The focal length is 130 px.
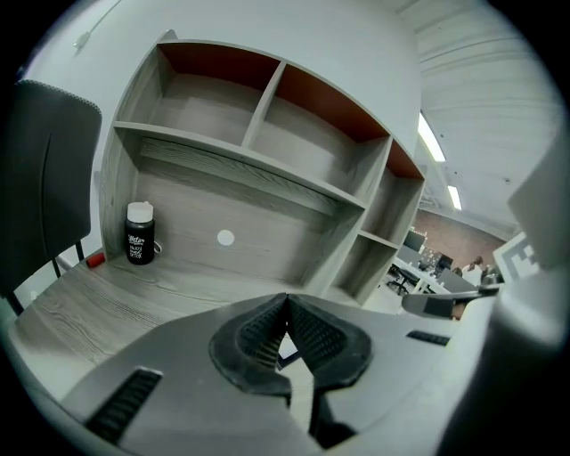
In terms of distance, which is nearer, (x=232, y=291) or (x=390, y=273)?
(x=232, y=291)

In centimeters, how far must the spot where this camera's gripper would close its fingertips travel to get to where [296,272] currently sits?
37.9

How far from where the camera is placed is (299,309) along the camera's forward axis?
0.291 ft

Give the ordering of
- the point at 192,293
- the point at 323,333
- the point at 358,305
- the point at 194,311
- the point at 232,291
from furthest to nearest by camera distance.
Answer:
the point at 358,305 → the point at 232,291 → the point at 192,293 → the point at 194,311 → the point at 323,333

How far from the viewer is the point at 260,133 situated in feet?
0.994

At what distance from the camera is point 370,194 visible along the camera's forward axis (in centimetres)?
29.0

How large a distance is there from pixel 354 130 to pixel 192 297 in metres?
0.610

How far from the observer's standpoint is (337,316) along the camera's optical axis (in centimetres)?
6.6

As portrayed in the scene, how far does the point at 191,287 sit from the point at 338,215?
45.5 cm

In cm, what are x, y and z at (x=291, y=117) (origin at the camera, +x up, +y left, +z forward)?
(30.2, -2.2, 30.3)

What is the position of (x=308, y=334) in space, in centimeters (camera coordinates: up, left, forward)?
(-7.2, -1.7, 7.6)

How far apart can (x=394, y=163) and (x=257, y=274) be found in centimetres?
61.3

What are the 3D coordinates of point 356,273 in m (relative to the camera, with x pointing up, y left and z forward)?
(-0.202, -0.322, 0.533)

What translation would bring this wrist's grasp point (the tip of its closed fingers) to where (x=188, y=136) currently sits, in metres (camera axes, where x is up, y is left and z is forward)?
(0.207, 0.167, 0.061)

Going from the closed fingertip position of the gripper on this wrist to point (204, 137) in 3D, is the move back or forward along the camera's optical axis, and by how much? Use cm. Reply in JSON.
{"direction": "forward", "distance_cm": 6.9}

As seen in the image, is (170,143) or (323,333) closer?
(323,333)

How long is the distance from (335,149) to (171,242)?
0.572m

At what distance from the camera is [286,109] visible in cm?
29.3

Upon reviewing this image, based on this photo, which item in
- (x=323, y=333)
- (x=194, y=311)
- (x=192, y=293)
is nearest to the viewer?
(x=323, y=333)

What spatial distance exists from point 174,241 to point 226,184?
0.785ft

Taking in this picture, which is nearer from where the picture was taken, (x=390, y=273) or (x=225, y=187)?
(x=225, y=187)

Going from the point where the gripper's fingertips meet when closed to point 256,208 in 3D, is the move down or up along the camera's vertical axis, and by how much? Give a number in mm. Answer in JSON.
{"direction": "up", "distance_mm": 108}

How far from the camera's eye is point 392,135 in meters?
0.249

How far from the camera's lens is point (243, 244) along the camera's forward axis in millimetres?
394

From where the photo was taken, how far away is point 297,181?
1.014ft

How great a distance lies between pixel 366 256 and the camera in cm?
51.1

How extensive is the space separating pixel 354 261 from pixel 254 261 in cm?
40.9
